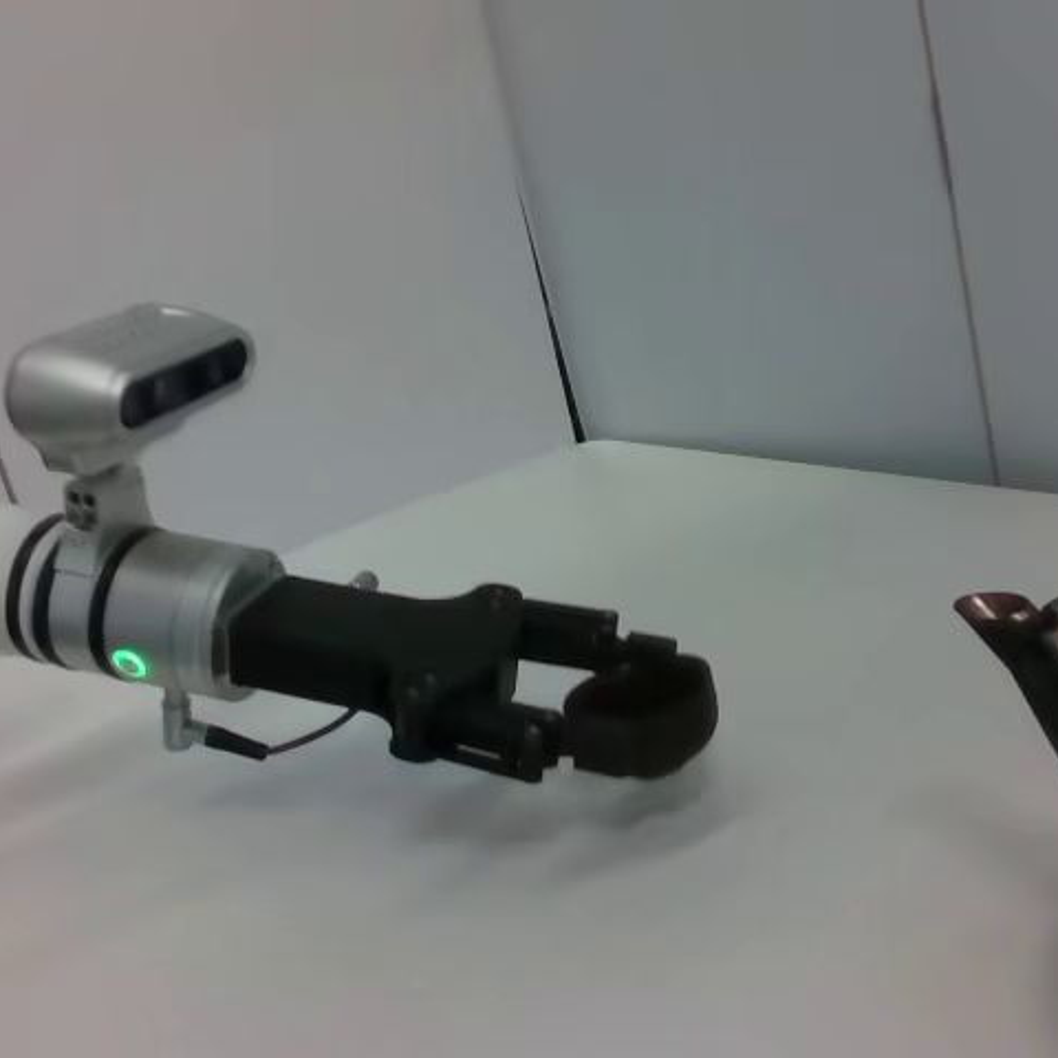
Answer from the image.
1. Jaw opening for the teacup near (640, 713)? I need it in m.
0.05 m
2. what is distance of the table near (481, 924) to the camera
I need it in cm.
41 cm
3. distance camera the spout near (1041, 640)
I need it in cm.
33 cm
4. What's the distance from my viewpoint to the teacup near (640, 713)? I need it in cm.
43 cm
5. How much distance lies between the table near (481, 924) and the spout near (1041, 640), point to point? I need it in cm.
19 cm
